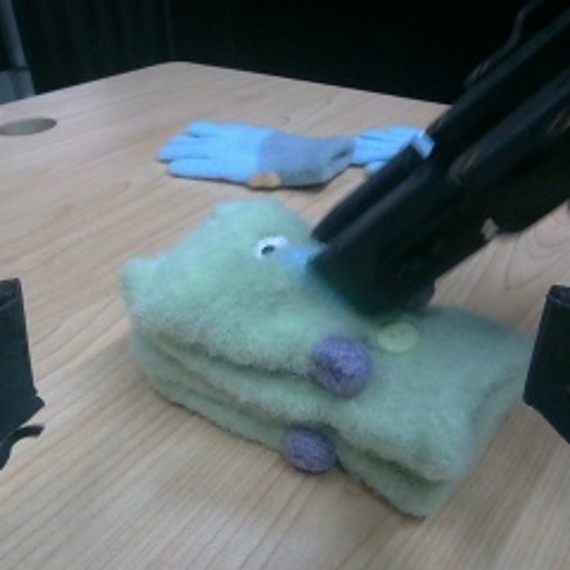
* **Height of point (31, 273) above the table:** 0 cm
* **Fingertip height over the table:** 6 cm
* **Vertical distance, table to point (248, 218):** 5 cm
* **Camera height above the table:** 13 cm
